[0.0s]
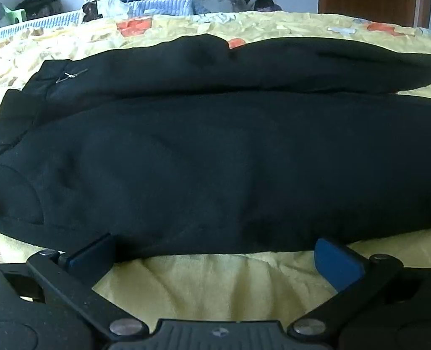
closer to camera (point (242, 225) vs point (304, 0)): Point (242, 225).
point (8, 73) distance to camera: 16.7 inches.
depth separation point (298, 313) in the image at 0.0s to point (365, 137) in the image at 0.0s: 4.0 inches.
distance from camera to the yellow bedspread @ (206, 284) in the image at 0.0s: 5.2 inches.
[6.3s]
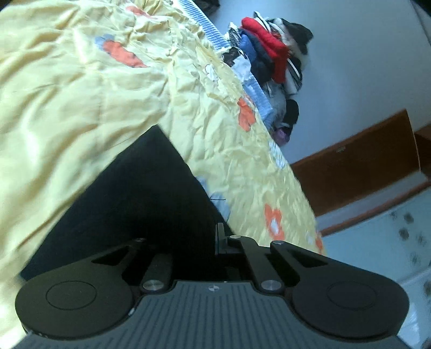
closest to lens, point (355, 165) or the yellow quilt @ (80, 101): The yellow quilt @ (80, 101).
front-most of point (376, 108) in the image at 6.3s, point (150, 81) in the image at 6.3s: Point (150, 81) in the image at 6.3s.
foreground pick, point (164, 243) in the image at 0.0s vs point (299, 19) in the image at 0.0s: Point (164, 243) in the image at 0.0s.
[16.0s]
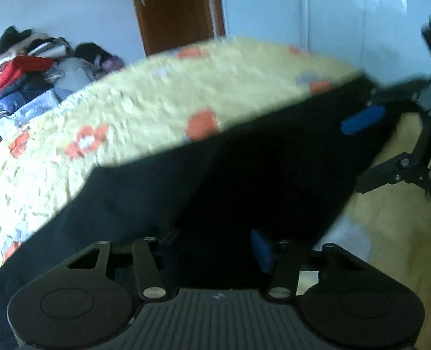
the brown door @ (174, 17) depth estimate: 76.2 inches.
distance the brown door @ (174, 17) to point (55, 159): 95.6 inches.
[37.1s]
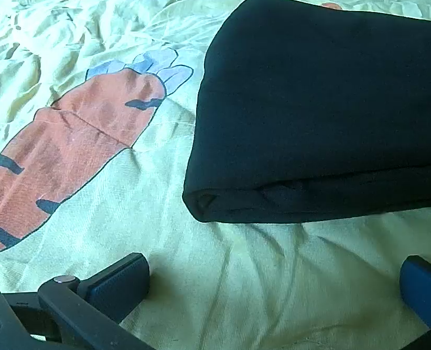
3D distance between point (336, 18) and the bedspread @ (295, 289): 8.3 inches.
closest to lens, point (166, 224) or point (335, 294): Point (335, 294).
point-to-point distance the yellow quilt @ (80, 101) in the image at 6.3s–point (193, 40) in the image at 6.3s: 17.1 inches.
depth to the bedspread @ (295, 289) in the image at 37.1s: 5.4 inches.
